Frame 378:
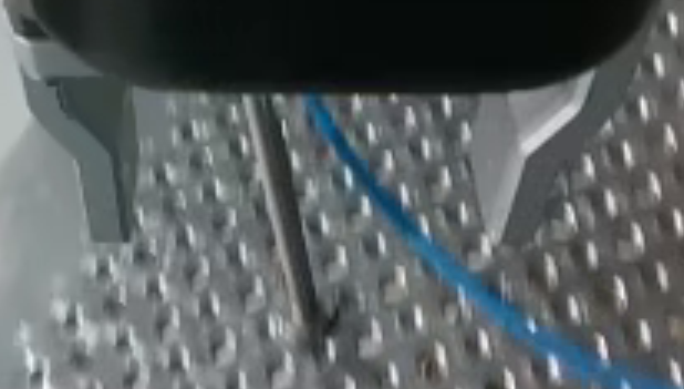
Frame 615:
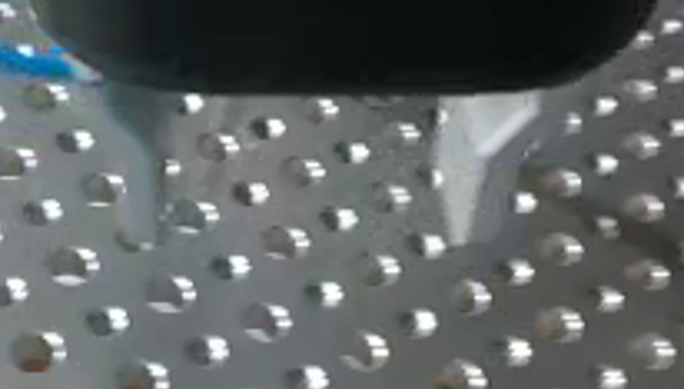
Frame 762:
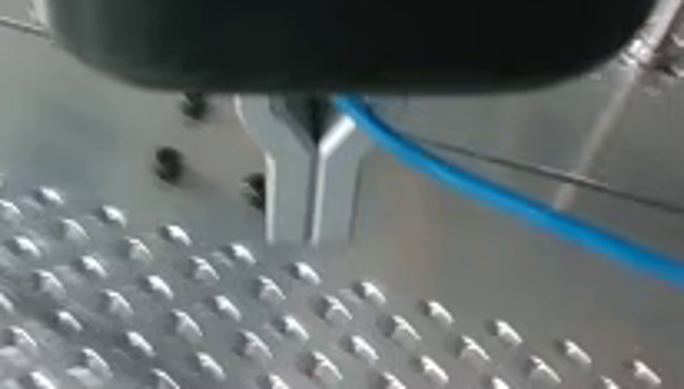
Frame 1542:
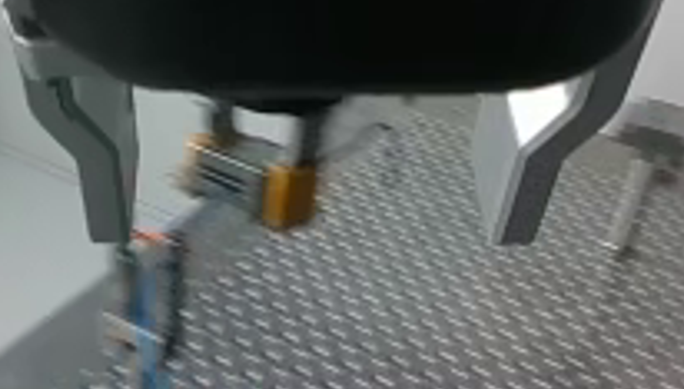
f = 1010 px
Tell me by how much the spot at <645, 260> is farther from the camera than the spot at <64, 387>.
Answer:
about 16.8 centimeters
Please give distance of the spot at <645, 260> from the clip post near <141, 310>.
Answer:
about 41.4 centimeters
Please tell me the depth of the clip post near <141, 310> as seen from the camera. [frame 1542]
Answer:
about 39.1 centimeters
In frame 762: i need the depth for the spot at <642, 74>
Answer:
about 39.6 centimeters
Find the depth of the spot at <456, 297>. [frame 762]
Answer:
about 30.7 centimeters
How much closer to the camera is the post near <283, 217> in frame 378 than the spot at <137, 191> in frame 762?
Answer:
4.2 centimeters
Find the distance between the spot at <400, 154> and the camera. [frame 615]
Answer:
about 23.5 centimeters
